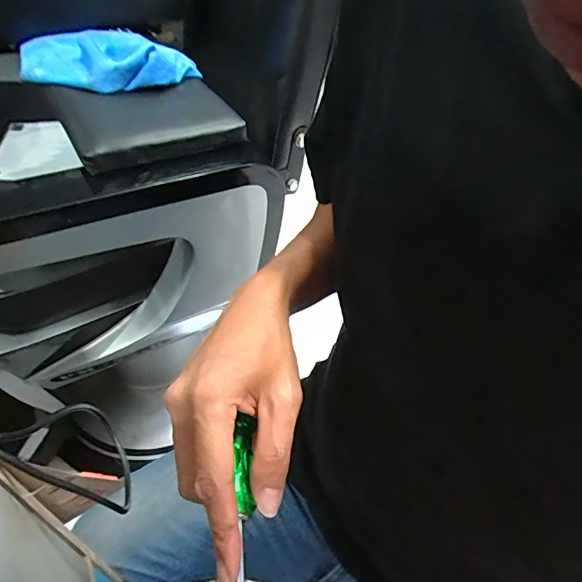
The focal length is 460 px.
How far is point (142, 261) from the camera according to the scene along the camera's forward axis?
733mm

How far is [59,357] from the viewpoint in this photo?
2.496 feet

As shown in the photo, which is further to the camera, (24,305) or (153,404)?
(153,404)

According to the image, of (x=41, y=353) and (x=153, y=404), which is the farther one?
(x=153, y=404)

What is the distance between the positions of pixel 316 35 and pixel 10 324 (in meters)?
0.625

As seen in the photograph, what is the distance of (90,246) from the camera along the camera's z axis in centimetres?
55.6

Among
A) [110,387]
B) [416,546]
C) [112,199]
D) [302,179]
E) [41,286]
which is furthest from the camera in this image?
[110,387]

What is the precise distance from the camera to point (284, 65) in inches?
27.09

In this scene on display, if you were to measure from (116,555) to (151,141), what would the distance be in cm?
51.7

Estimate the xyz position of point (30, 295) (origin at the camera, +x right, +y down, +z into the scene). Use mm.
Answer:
(-383, 7, 671)

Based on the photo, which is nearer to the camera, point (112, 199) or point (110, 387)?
point (112, 199)

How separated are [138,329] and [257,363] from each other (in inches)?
21.01

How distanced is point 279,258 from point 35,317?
0.512 meters

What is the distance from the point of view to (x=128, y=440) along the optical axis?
1.025 metres

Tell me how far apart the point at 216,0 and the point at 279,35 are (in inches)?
7.21

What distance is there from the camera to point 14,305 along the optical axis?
66.9cm

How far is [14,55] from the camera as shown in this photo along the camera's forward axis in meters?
0.699

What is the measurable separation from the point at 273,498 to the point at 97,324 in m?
0.577

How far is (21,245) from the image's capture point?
1.651 ft

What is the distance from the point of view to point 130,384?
101.9cm

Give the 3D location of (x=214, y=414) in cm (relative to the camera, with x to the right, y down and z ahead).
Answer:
(-4.3, 7.0, 25.7)

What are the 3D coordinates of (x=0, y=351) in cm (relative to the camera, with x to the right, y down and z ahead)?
(-43.8, 9.2, 68.7)

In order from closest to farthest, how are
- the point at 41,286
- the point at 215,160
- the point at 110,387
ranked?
the point at 215,160 < the point at 41,286 < the point at 110,387
